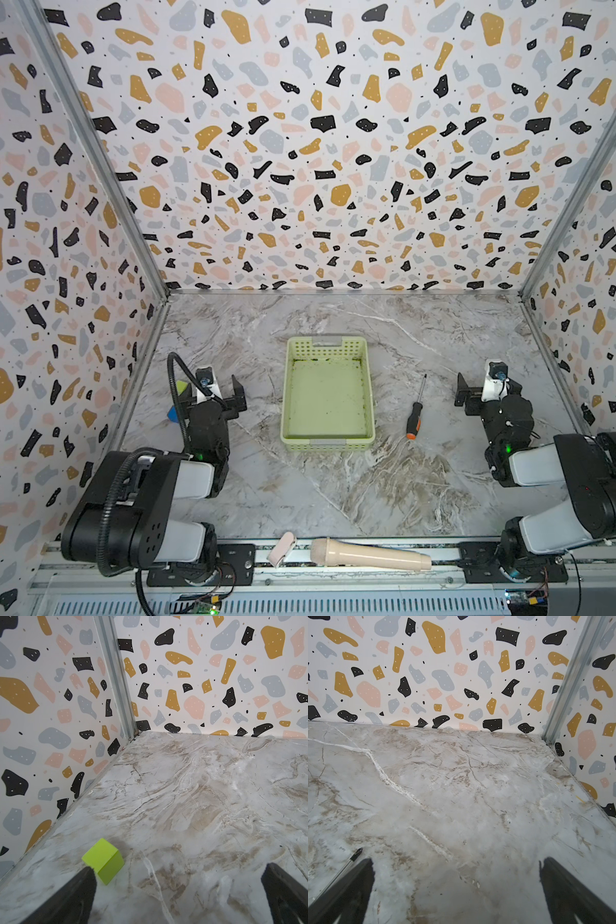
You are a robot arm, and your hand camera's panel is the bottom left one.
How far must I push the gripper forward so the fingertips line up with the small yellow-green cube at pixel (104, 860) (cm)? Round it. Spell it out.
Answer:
Seven centimetres
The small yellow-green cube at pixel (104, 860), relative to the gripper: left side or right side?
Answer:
Left
